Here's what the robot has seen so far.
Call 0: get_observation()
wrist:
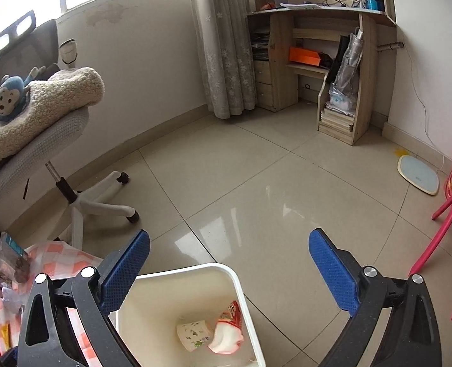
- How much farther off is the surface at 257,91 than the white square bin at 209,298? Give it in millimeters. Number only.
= 924
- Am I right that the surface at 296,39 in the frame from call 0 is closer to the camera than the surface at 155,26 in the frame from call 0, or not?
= No
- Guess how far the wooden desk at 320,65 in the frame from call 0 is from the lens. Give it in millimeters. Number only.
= 957
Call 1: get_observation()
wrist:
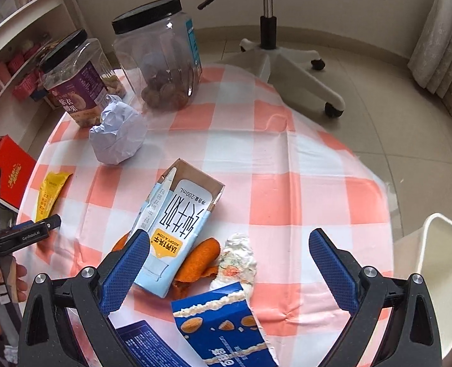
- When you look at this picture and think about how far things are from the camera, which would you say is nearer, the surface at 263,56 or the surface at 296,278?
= surface at 296,278
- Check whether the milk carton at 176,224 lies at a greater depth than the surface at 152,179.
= No
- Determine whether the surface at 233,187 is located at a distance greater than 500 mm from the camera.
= No
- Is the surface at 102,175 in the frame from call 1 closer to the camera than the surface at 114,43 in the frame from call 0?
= Yes
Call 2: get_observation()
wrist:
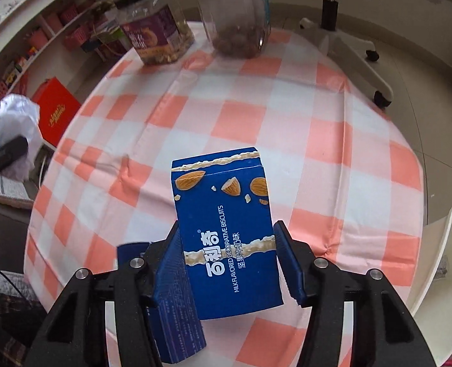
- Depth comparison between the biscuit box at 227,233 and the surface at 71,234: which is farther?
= surface at 71,234
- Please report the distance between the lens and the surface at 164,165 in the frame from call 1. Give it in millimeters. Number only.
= 232
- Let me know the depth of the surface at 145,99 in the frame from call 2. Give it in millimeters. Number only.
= 283
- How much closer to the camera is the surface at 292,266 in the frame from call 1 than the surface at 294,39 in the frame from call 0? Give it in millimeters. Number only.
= 864
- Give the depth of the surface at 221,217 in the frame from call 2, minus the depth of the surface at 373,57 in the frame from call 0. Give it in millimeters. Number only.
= -520
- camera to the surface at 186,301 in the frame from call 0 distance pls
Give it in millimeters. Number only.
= 347
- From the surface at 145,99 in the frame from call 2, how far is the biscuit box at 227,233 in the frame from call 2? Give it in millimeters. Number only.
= 275
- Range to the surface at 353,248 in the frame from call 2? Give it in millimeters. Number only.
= 154
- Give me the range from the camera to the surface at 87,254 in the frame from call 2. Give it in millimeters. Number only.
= 209
